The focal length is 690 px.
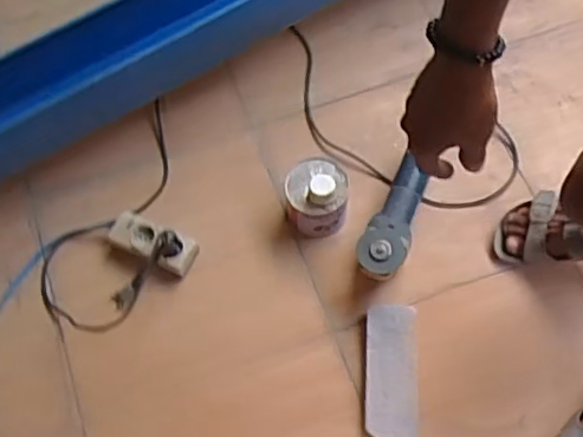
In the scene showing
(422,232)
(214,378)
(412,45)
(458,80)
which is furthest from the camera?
(412,45)

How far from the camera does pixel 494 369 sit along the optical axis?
39.56 inches

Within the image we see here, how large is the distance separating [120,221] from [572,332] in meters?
0.72

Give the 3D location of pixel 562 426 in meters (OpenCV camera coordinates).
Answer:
(0.383, 0.296, 0.967)

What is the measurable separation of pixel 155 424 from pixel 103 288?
0.23m

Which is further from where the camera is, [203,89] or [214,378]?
[203,89]

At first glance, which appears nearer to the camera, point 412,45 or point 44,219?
point 44,219

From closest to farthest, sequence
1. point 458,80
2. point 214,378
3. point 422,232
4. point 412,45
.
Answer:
point 458,80
point 214,378
point 422,232
point 412,45

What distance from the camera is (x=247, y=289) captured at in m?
1.04

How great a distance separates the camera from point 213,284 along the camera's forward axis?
1.03 meters

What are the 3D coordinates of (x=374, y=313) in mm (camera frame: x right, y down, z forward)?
(122, 140, 1010)

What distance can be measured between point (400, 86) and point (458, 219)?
0.25 metres

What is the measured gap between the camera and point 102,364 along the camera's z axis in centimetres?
93.7

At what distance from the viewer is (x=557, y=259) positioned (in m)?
1.02

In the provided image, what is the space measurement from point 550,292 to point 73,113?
0.77 meters

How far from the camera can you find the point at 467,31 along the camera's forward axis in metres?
0.50

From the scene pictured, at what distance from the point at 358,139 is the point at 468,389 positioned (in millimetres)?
449

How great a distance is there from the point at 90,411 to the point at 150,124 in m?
0.47

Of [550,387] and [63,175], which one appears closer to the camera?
[550,387]

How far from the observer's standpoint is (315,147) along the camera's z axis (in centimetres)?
123.1

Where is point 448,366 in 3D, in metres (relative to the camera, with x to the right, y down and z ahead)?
(0.229, 0.216, 0.998)

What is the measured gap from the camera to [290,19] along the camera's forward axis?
1.16 m

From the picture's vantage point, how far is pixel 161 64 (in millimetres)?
1050
